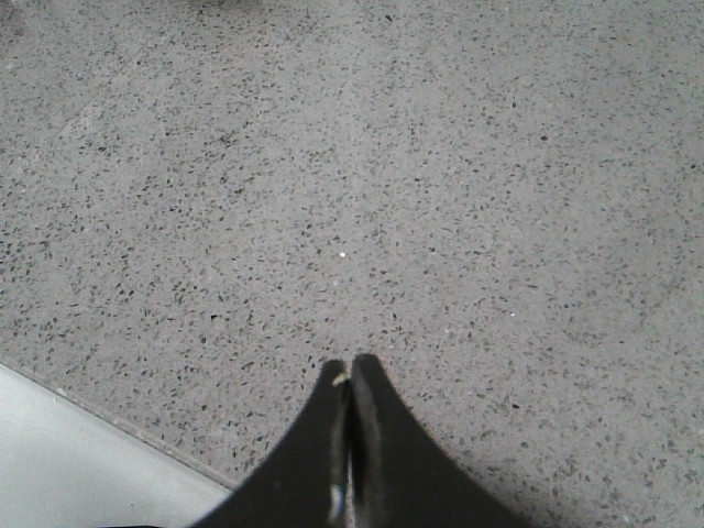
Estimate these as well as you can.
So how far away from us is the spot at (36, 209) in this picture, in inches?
10.6 inches
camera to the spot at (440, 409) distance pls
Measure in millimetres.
217 millimetres
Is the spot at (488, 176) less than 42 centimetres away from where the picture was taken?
yep
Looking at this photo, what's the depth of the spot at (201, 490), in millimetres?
205 millimetres
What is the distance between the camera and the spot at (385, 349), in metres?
0.230 metres
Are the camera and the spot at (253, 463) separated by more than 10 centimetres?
yep
